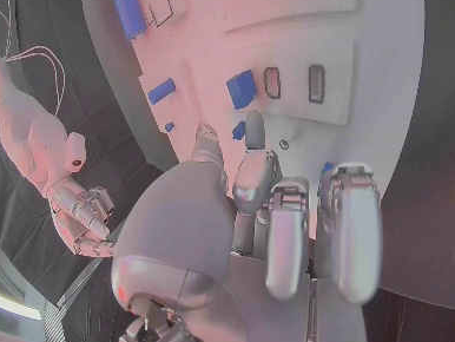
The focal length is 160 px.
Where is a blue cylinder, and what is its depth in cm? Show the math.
Pixel: (169, 85)
Edge pixels: (149, 100), (173, 83)
Size in pixels = √((173 − 149)² + (100 − 83)²) = 29 px
True size ≈ 3.8 cm
Distance from the camera = focal length × true size ÷ size in pixels = 160 × 3.8 ÷ 29 = 21.0 cm
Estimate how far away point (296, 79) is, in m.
0.11
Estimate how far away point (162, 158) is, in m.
0.50
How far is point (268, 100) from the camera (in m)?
0.14
